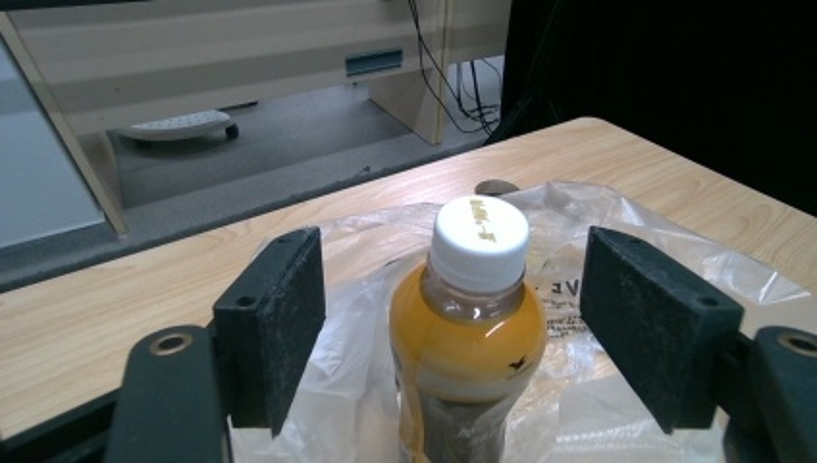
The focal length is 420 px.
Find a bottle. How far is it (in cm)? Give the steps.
Pixel: (467, 313)
Edge pixels: (392, 337), (543, 323)
Size in pixels = √((543 - 392)² + (337 - 323)²) = 152 px
Actual size ≈ 5.3 cm
Depth = focal length · actual size / size in pixels = 420 · 5.3 / 152 = 14.6 cm
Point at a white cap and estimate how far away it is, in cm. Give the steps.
Pixel: (480, 226)
Edge pixels: (434, 236), (526, 251)
Size in pixels = √((526 - 434)² + (251 - 236)²) = 93 px
Actual size ≈ 2.7 cm
Depth = focal length · actual size / size in pixels = 420 · 2.7 / 93 = 12.2 cm
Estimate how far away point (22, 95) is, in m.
0.961
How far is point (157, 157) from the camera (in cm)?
161.7
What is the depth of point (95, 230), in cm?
123.4
